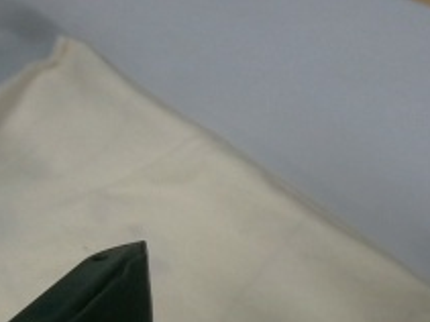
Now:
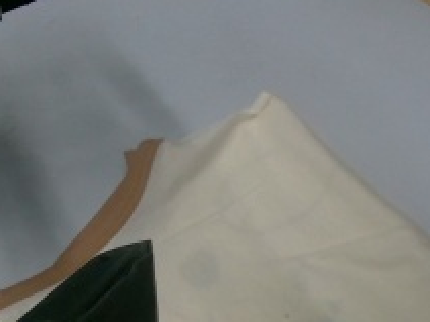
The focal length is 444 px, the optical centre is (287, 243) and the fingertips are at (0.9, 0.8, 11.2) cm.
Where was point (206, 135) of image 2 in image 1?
out of view
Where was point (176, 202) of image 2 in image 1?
out of view
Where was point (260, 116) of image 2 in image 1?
[61, 63]
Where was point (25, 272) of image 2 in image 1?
out of view
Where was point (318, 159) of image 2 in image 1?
[120, 93]
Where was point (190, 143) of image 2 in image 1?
out of view
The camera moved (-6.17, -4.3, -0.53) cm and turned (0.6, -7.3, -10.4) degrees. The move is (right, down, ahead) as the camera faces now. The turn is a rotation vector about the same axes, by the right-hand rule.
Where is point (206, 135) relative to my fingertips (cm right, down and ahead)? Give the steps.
Match in image 1: out of view, so can't triangulate
Depth by eye ≈ 27.9 cm
Right of the camera = (x - centre x) * depth / focal length = (206 - 287) * 27.9 / 444 = -5.1 cm
Down from the camera = (y - centre y) * depth / focal length = (135 - 243) * 27.9 / 444 = -6.8 cm
From the fingertips = (right, down, depth) - fingertips = (-5.1, -6.8, 27.9) - (0.9, 0.8, 11.2) = (-6.0, -7.6, 16.7) cm
Between the fingers? no
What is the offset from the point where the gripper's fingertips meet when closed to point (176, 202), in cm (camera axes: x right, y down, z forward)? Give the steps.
Match in image 1: out of view, so can't triangulate
Depth by eye ≈ 25.2 cm
Right of the camera = (x - centre x) * depth / focal length = (176 - 287) * 25.2 / 444 = -6.3 cm
Down from the camera = (y - centre y) * depth / focal length = (202 - 243) * 25.2 / 444 = -2.3 cm
From the fingertips = (right, down, depth) - fingertips = (-6.3, -2.3, 25.2) - (0.9, 0.8, 11.2) = (-7.2, -3.1, 14.0) cm
Between the fingers? no
